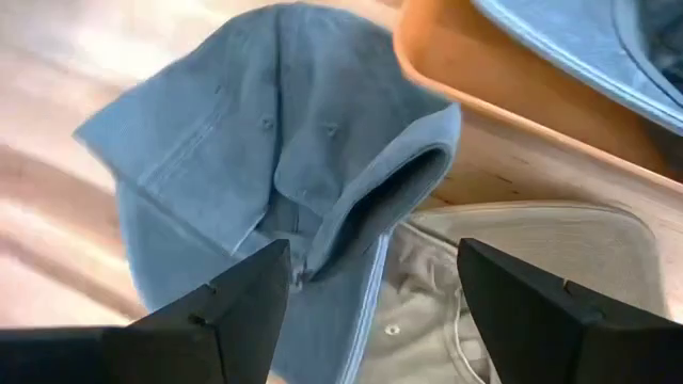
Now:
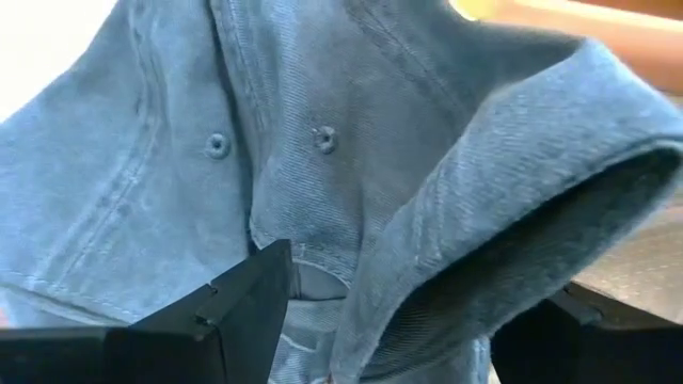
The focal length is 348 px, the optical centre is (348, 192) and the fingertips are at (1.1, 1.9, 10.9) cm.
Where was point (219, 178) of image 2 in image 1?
[262, 142]
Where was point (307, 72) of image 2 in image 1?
[328, 90]
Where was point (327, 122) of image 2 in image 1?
[334, 120]
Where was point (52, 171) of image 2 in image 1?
[161, 118]
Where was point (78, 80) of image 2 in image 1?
[187, 66]
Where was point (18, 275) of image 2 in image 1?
[134, 174]
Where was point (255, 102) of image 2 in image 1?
[294, 101]
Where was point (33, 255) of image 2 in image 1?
[144, 165]
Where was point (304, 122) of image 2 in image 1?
[320, 118]
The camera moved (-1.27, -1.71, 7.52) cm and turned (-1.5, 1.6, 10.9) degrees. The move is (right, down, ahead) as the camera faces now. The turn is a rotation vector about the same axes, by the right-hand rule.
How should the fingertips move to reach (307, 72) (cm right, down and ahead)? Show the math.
In image 1: (328, 90)
Lens distortion: small, but the point shifts too little to triangulate reliably
Depth by eye ≈ 10.8 cm
Right of the camera = (x - centre x) * depth / focal length = (307 - 348) * 10.8 / 348 = -1.3 cm
Down from the camera = (y - centre y) * depth / focal length = (72 - 192) * 10.8 / 348 = -3.7 cm
From the fingertips = (right, down, depth) - fingertips = (-1.3, -3.7, 10.8) - (1.1, 1.9, 10.9) = (-2.4, -5.6, -0.1) cm
Is that point where the fingertips would close? no
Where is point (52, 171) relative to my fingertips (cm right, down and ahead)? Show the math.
In image 1: (161, 118)
Lens distortion: small
With the camera's turn undone = (161, 118) rotated by (1.5, -1.6, -10.9) degrees = (136, 146)
Parallax in x = 136 - 52 = 84 px
Pixels from centre = 136 - 348 = -212 px
Depth = (focal length * move right - pixels from centre * move ahead) / parallax = (348 * (-1.27) - (-212) * 7.52) / 84 = (-441.96 - (-1594.24)) / 84 = 1152.28 / 84 = 13.7 cm
Right of the camera ≈ -11.8 cm
Down from the camera ≈ -0.9 cm
From the fingertips = (right, down, depth) - fingertips = (-11.8, -0.9, 13.7) - (1.1, 1.9, 10.9) = (-12.9, -2.8, 2.8) cm
Is that point where the fingertips would close? no
